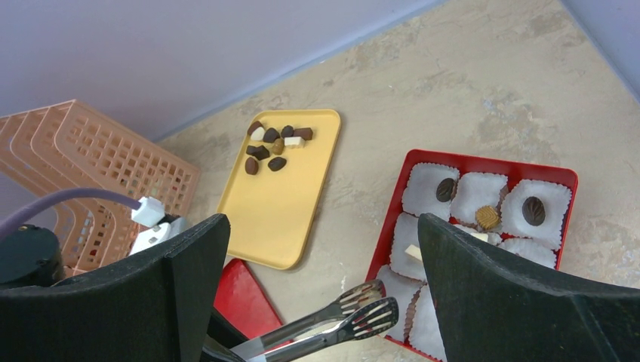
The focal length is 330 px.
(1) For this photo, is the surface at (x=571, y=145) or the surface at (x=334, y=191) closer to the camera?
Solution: The surface at (x=571, y=145) is the nearer one.
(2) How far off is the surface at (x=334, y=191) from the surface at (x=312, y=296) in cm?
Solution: I get 17.3 cm.
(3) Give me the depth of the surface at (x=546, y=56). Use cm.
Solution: Depth: 48.5 cm.
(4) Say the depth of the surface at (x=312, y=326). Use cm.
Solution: Somewhere near 34.4 cm.
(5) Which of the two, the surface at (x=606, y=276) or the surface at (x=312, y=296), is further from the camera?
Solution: The surface at (x=312, y=296).
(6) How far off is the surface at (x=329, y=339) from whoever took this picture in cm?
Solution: The camera is 32.7 cm from the surface at (x=329, y=339).
